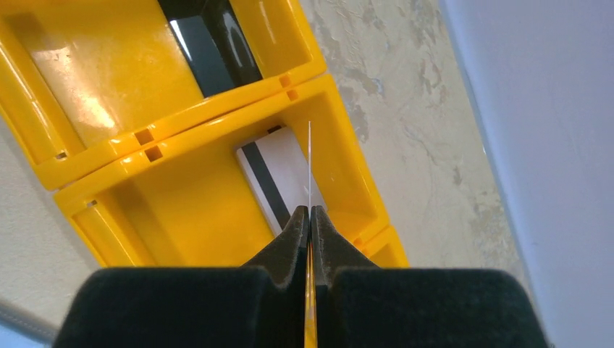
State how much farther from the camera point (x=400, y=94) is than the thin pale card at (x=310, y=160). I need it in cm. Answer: 9.0
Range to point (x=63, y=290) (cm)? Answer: 20.4
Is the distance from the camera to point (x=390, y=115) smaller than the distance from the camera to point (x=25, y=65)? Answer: No.
